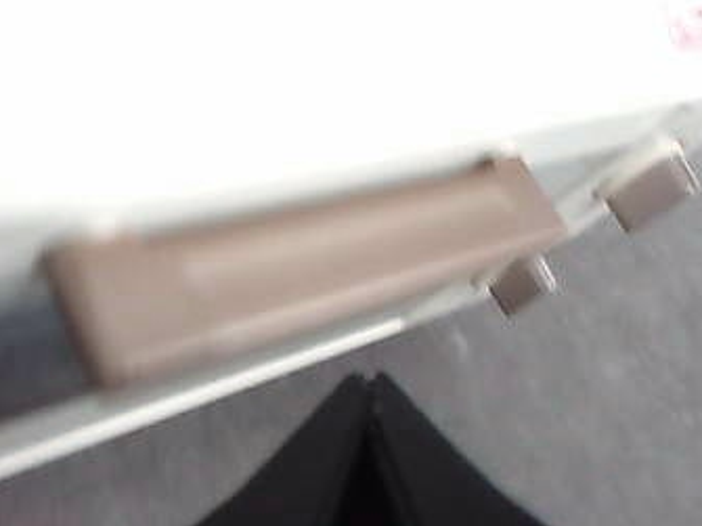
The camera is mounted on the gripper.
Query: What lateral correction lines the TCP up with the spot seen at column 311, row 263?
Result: Close to 0.5 in left.
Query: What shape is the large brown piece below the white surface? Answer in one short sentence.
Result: It is a long rectangular bar.
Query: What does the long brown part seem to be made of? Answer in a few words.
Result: Possibly plastic
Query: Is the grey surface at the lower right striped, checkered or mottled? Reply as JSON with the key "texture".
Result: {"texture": "mottled"}
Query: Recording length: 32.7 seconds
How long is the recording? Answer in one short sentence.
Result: The recording is 32.7 seconds long.
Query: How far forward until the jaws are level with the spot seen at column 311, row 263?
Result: About 2.9 in.
